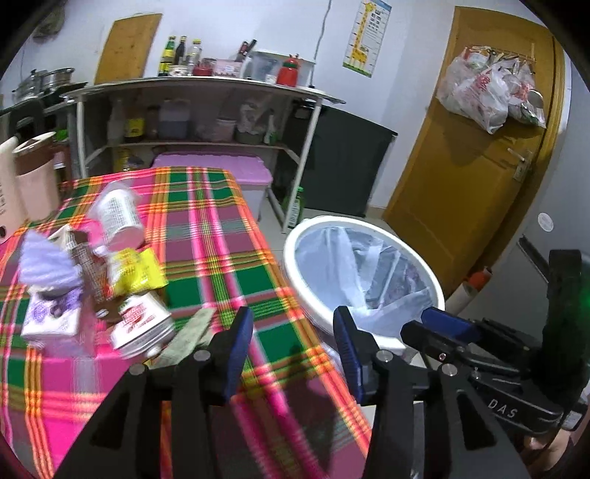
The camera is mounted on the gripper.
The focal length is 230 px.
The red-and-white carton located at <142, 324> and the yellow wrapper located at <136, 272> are 39mm apart.
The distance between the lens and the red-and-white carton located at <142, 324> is 129mm.
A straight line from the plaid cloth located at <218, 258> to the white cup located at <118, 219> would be 124mm long.
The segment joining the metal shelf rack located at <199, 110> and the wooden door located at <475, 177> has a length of 1532mm.
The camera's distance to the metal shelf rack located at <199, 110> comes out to 954mm.
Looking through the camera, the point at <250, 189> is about 901mm away.
